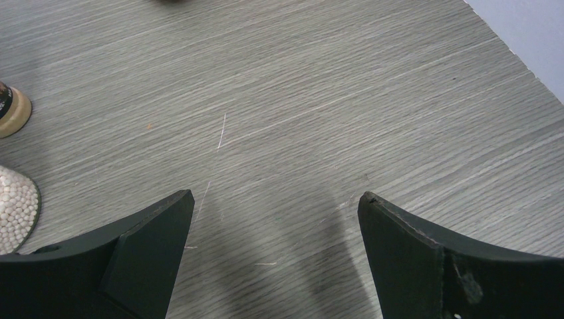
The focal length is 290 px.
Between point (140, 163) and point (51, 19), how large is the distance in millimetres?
172

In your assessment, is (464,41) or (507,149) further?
(464,41)

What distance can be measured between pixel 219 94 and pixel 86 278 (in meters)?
0.168

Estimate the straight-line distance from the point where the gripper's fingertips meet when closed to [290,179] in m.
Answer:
0.043

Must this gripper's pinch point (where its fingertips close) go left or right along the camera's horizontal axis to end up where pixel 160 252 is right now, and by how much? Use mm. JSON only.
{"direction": "left", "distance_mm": 43}

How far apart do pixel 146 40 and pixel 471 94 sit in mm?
260

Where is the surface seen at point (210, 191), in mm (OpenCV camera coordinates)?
(-44, 19, 188)

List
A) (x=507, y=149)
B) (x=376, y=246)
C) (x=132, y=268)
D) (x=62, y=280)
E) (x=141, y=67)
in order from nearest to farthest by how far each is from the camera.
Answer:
(x=62, y=280), (x=132, y=268), (x=376, y=246), (x=507, y=149), (x=141, y=67)

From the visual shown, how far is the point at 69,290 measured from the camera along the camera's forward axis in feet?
0.211

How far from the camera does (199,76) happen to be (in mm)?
223

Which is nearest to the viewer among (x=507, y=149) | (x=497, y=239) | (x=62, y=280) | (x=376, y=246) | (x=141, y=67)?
(x=62, y=280)

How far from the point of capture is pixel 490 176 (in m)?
0.189

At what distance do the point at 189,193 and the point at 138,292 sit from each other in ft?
0.213

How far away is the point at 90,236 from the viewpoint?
0.285ft

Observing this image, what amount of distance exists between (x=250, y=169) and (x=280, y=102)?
0.186 ft

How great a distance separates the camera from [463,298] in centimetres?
6.4

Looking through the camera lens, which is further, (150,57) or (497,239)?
(150,57)

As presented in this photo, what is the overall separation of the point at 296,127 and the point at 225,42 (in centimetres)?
9.8

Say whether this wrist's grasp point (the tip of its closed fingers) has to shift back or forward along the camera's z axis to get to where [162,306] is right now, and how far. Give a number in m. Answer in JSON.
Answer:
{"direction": "back", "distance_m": 0.035}

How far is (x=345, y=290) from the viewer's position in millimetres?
165

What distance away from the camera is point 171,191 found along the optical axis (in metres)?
0.189

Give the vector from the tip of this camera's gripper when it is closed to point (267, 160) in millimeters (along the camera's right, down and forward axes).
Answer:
(-4, -20, 46)

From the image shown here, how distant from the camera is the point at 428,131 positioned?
0.202 metres

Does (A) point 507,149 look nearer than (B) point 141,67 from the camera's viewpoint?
Yes

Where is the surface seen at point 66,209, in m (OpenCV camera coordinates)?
(-0.138, 0.030, 0.185)

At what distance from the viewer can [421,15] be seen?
24.3 cm

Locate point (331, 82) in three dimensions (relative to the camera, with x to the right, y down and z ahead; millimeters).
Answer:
(40, -61, 219)
